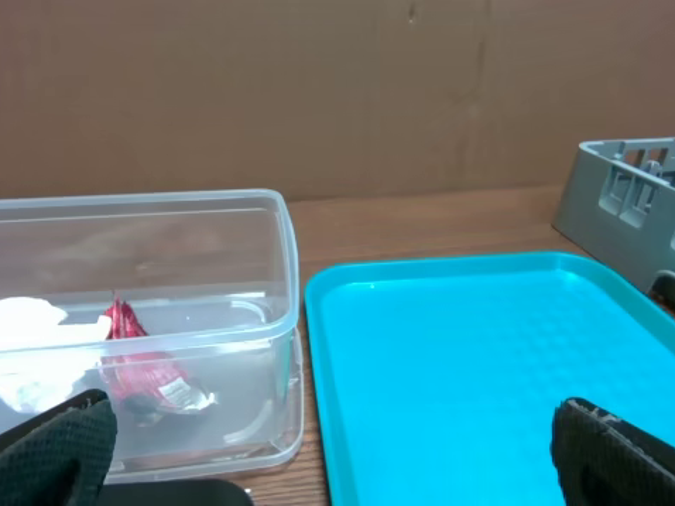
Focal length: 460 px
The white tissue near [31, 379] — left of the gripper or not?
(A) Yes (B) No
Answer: (A)
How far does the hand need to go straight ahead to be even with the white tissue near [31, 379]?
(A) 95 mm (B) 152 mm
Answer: (A)
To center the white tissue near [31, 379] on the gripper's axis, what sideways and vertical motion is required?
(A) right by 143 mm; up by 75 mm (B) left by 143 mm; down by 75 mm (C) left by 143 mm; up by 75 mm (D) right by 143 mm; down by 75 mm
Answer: (B)
